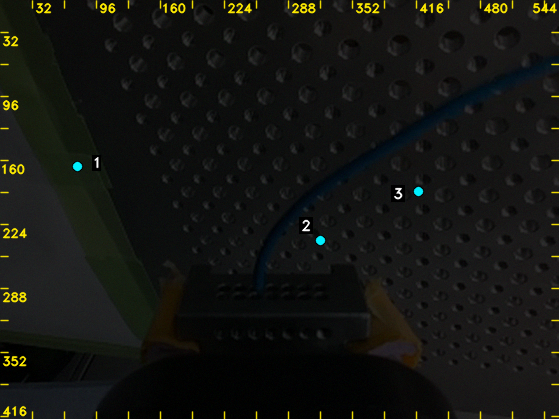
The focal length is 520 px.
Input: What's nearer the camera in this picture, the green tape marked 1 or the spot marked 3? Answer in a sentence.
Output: Comparing how far the green tape marked 1 and the spot marked 3 are from the camera, the nearer is the spot marked 3.
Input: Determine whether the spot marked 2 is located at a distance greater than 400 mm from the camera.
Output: Nope
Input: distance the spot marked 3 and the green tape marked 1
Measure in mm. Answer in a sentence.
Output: The segment joining the spot marked 3 and the green tape marked 1 has a length of 196 mm.
